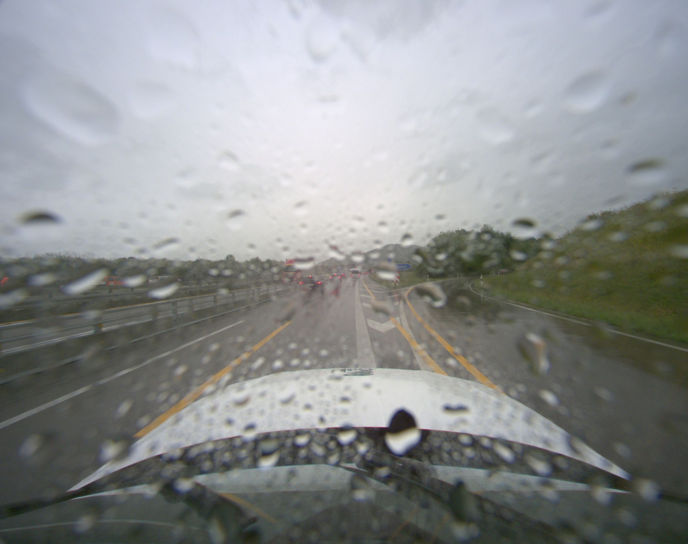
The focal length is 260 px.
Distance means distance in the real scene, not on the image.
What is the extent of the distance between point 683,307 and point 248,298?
16.3 metres

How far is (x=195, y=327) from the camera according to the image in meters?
8.34

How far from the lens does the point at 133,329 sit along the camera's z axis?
19.9 ft

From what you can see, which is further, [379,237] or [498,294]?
[379,237]

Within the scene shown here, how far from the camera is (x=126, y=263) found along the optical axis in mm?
48206

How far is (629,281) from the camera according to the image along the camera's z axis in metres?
11.4

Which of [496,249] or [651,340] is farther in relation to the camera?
[496,249]

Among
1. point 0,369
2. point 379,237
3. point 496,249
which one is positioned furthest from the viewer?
point 496,249

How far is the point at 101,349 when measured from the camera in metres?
5.24

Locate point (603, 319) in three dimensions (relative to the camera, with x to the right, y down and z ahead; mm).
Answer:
(7483, 1419, 7569)

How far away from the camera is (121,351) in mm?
5836

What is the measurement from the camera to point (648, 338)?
20.5 ft

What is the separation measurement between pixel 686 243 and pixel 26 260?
6691cm

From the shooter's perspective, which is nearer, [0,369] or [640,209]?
[0,369]

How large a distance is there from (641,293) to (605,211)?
781 inches

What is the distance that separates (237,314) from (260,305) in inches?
112

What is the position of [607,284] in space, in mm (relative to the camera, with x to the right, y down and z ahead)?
(12312, 669, 12237)

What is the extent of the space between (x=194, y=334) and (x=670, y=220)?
2359 cm

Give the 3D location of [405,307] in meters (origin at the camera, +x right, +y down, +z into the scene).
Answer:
(6.17, 4.00, 27.99)

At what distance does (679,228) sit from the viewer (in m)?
12.1

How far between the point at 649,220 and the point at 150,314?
2607 centimetres

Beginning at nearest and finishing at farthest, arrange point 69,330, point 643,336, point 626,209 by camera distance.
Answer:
1. point 69,330
2. point 643,336
3. point 626,209

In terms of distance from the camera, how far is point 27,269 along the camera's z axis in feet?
122
